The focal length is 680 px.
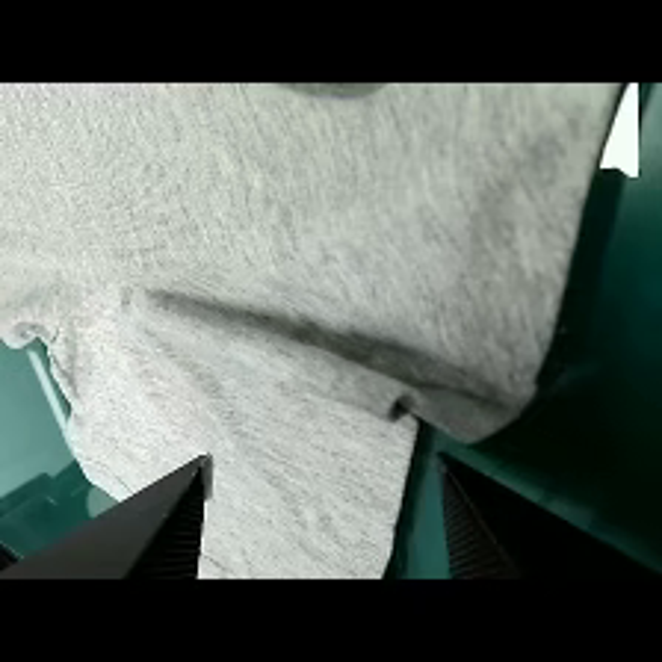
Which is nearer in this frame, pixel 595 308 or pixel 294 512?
pixel 595 308

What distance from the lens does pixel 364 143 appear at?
133mm

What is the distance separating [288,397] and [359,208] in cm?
6.4

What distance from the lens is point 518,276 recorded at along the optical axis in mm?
125

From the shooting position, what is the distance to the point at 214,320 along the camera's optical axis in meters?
0.19

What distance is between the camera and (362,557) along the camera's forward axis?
0.20m

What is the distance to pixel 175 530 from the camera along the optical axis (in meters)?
0.14

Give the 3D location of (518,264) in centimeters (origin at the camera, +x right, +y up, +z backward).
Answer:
(4.2, 1.9, -12.4)

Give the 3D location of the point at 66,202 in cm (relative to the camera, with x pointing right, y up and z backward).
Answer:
(-7.2, 5.4, -22.2)

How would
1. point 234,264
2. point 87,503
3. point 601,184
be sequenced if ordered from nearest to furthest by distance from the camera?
point 601,184, point 234,264, point 87,503

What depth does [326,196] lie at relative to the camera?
0.15 metres

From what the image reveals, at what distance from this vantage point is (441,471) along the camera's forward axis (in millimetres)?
162

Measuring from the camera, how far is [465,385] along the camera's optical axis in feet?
0.47

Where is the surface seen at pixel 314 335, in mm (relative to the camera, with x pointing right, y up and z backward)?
(7, 8, -170)

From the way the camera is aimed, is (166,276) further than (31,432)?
No

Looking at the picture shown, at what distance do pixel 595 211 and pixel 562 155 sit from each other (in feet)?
0.04

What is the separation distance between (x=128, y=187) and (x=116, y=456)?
138mm

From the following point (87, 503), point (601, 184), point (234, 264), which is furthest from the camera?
point (87, 503)

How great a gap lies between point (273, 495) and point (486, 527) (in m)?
0.10

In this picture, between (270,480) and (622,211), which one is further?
(270,480)

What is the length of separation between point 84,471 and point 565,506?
0.25m

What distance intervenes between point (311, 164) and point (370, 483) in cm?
8.5

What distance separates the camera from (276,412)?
0.20 m
